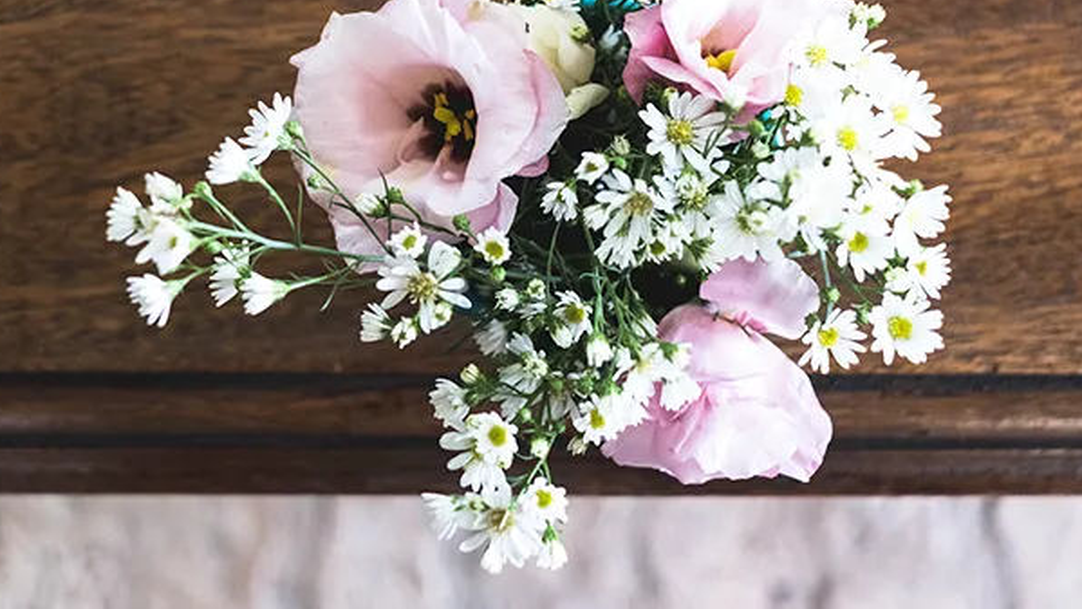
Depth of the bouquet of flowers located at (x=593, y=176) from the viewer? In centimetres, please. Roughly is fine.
52 cm.
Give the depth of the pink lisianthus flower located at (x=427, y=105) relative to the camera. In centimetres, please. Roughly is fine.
54 cm.
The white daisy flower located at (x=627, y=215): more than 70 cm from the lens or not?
No.
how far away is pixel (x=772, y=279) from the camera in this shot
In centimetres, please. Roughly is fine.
54 cm.
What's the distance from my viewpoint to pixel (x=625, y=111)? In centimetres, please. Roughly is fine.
55 cm.
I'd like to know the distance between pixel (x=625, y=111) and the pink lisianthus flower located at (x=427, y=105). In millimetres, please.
60 mm.
